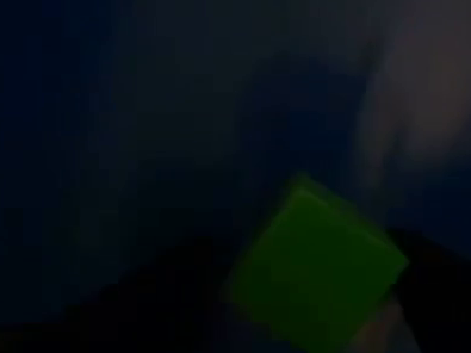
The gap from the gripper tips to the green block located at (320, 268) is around 0.032 m.
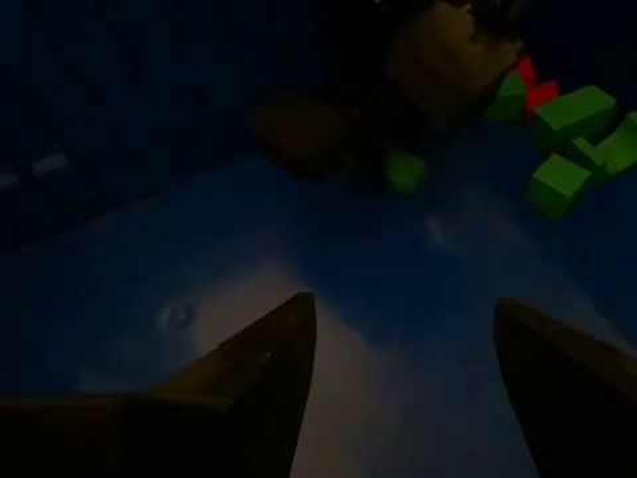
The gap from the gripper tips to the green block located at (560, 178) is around 0.242 m.
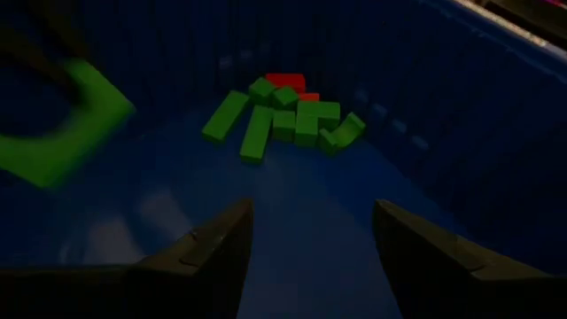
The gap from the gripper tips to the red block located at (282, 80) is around 0.364 m.
